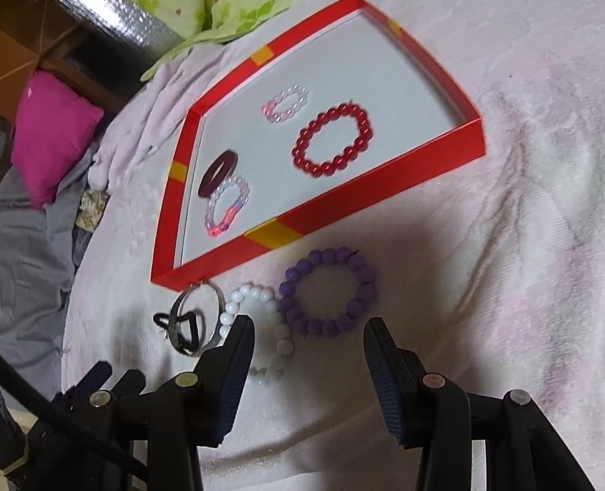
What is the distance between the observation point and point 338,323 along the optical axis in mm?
154

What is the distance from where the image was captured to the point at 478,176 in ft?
0.461

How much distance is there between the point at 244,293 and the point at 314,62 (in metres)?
0.238

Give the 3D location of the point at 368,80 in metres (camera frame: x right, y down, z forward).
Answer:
(0.053, -0.134, 0.213)

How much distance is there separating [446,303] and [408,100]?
0.462 ft

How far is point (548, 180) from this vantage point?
0.112 m

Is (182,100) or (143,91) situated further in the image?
(143,91)

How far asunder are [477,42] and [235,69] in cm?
28.4

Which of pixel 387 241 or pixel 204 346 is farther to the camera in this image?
pixel 204 346

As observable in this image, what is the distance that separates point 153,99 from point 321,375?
0.602m

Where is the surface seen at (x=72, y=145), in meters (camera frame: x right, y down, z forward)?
(-0.669, -0.290, 0.645)

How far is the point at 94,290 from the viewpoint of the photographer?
43.6 centimetres

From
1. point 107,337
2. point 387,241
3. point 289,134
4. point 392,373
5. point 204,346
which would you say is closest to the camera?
point 392,373

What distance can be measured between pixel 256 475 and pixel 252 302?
0.115 m

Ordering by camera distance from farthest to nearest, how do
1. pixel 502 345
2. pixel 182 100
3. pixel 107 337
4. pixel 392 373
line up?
pixel 182 100 > pixel 107 337 > pixel 502 345 > pixel 392 373

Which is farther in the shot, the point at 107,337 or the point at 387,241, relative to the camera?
the point at 107,337

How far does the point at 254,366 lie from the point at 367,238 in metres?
0.107

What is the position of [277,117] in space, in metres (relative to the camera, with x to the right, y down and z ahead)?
(-0.024, -0.120, 0.262)

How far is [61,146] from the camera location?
24.84 inches

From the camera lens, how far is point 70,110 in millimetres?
606

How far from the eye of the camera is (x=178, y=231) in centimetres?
27.9

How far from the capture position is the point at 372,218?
16.9cm

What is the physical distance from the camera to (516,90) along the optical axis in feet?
0.473
